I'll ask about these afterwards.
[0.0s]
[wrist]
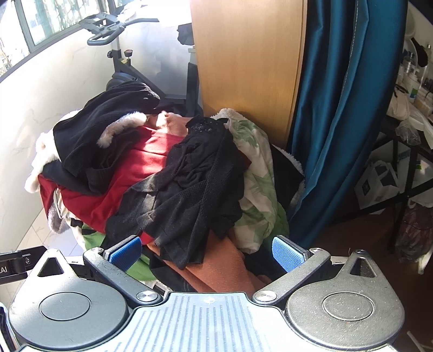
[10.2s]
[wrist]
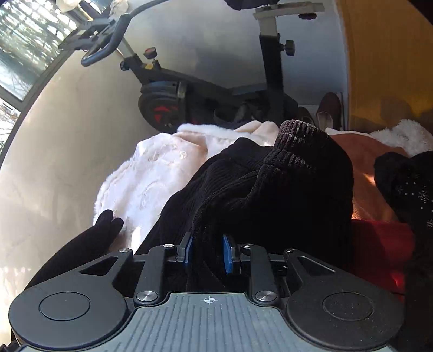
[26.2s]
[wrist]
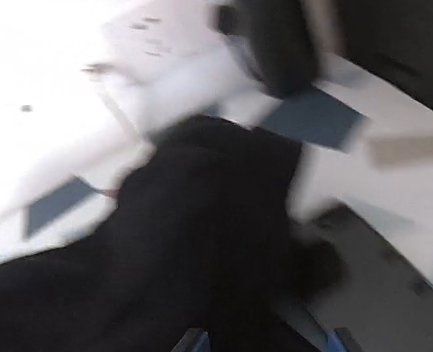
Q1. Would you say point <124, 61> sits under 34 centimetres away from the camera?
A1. No

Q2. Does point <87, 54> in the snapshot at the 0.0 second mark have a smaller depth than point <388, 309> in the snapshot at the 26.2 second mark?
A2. No

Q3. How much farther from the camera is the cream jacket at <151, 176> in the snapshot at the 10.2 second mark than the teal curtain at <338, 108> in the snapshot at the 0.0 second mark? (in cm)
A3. 14.2 centimetres

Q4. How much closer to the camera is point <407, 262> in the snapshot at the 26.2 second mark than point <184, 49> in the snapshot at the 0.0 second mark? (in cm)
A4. 81.5 centimetres

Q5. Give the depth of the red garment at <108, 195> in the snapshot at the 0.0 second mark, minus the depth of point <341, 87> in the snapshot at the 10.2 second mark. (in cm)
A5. -29.5 centimetres

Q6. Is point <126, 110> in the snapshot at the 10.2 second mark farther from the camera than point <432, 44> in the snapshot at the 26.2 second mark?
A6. Yes

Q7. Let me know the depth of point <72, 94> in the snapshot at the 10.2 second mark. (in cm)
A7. Approx. 83.7 centimetres

